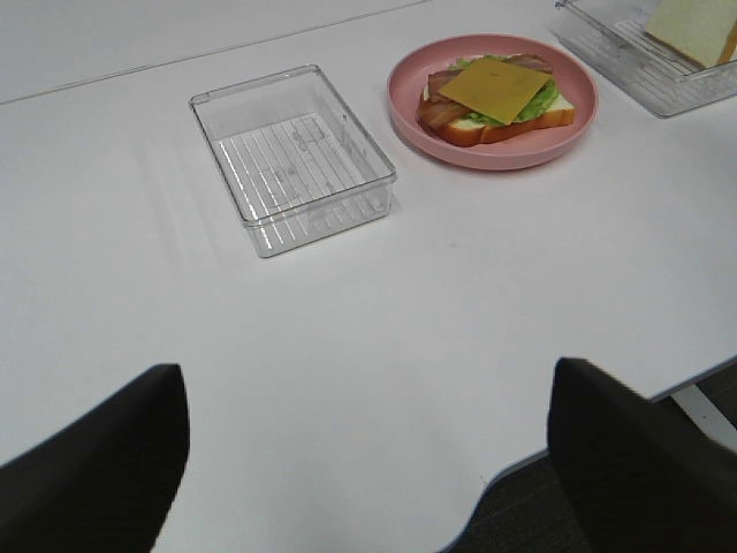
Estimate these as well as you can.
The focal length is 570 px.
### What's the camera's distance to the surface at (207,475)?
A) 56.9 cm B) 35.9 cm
B)

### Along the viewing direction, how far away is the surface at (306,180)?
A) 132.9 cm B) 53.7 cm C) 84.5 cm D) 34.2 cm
B)

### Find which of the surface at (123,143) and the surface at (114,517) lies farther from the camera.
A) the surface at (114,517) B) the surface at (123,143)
B)

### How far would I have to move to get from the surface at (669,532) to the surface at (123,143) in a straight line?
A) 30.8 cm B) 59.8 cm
B)

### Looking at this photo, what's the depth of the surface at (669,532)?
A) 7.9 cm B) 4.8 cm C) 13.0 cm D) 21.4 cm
A)

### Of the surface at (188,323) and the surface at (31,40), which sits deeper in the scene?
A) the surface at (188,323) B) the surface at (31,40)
B)

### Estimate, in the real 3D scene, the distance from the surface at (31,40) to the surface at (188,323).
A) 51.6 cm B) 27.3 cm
A)

